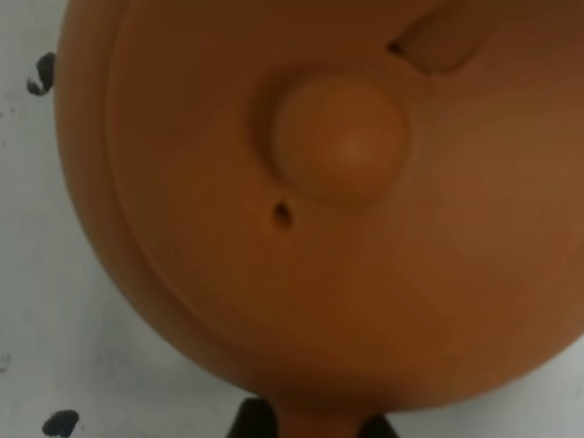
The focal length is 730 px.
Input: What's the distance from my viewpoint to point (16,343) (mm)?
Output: 168 millimeters.
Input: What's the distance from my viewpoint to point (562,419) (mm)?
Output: 153 millimeters.
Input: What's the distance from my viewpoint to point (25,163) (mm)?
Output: 161 millimeters.
